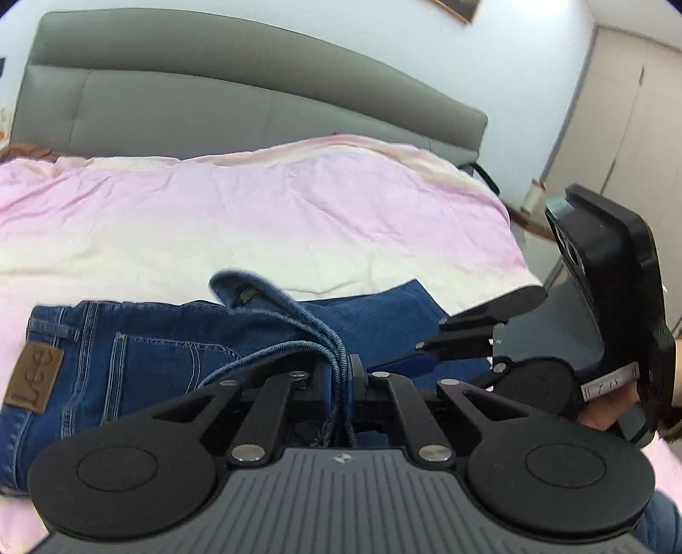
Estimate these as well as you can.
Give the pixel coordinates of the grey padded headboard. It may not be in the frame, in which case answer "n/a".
(x=213, y=98)
